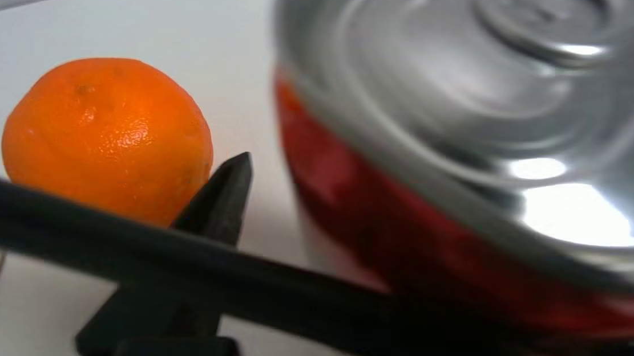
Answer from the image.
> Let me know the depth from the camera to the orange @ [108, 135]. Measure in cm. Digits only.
13.8
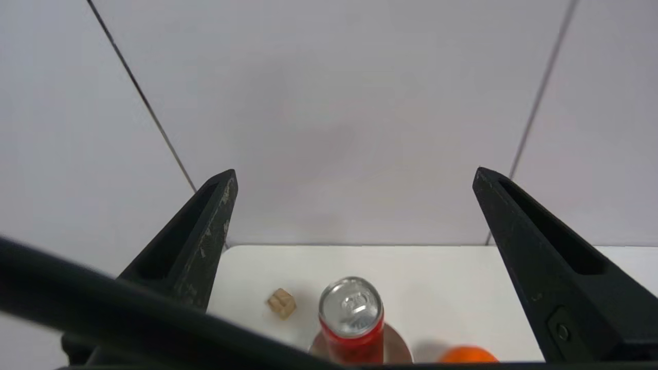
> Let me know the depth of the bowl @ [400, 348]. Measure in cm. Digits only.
35.2
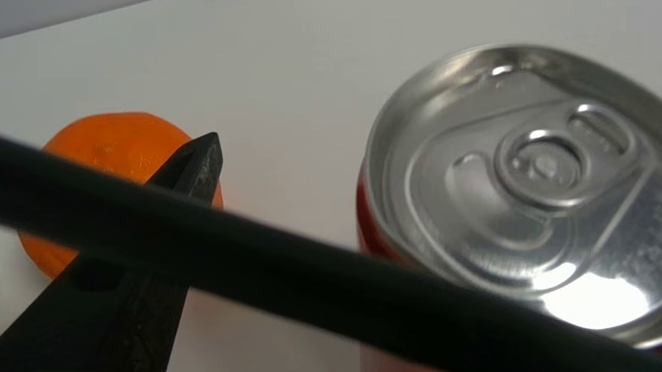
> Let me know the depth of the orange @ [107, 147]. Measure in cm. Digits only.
18.1
